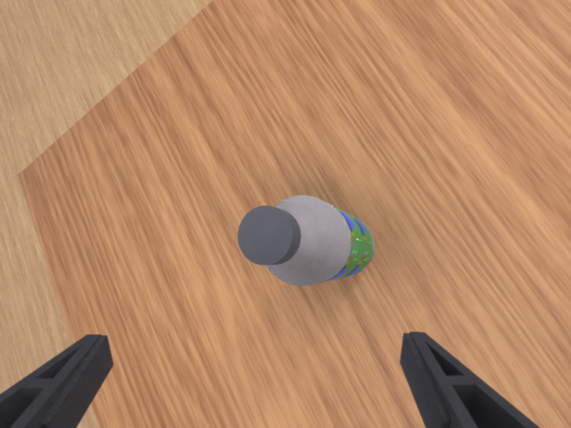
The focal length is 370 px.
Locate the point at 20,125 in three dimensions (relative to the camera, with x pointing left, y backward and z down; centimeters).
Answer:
(136.9, -190.7, -45.8)

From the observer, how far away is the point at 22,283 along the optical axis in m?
1.771

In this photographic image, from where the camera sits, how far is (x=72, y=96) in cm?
178.6

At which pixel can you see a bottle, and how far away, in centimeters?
[314, 239], 20.6 centimeters

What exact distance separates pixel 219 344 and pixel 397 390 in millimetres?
182

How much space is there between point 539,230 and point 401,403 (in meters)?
0.185

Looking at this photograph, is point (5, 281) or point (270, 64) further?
point (5, 281)

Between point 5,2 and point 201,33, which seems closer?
point 201,33

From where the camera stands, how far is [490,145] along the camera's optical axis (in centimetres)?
31.8

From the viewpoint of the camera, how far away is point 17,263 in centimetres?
180.0

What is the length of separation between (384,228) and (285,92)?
7.01 inches

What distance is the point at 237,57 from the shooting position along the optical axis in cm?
42.2

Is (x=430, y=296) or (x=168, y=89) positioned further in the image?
(x=168, y=89)

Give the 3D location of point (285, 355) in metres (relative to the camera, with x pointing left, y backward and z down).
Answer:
(0.000, -0.364, 0.139)

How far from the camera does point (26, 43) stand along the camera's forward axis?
77.28 inches

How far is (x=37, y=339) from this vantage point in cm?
169.5

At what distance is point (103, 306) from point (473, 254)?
0.415 meters

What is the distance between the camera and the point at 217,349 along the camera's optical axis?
1.284 ft
